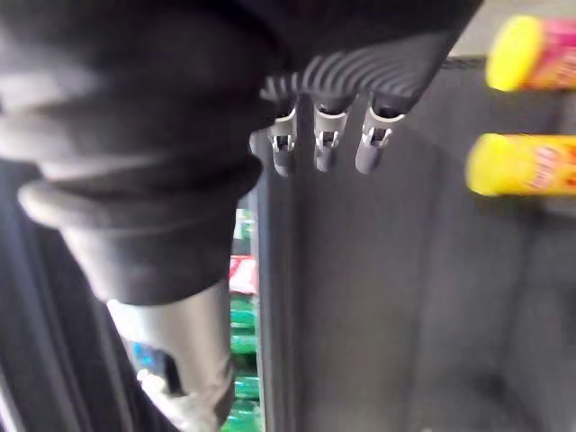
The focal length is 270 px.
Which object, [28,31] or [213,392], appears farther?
[213,392]

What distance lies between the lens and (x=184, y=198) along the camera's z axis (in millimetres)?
53

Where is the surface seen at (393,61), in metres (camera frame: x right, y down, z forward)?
(0.028, -0.041, 0.068)

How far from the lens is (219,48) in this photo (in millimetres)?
43

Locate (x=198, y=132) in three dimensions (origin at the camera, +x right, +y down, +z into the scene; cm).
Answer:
(-1.5, -1.7, 4.9)

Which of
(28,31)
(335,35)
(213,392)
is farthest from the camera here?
(213,392)

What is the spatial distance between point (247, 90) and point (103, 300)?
0.190 ft

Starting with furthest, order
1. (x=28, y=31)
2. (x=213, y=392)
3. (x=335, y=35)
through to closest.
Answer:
(x=213, y=392), (x=335, y=35), (x=28, y=31)

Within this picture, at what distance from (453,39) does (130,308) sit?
0.326 ft

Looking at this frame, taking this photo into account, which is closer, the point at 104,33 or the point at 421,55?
the point at 104,33

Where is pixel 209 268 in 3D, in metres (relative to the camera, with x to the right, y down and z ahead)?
(-0.018, 0.010, 0.067)

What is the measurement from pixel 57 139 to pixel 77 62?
0.045ft

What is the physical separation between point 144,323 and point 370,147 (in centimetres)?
13.5

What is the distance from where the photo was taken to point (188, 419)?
0.271 ft

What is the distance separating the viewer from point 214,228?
62 millimetres

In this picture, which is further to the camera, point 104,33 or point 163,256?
point 163,256

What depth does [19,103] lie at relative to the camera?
41 mm

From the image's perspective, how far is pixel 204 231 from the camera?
61 millimetres

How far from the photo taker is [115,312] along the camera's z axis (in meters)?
0.067

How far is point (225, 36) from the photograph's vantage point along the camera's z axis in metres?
0.043

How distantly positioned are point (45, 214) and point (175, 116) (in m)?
0.032

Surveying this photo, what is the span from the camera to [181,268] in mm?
62
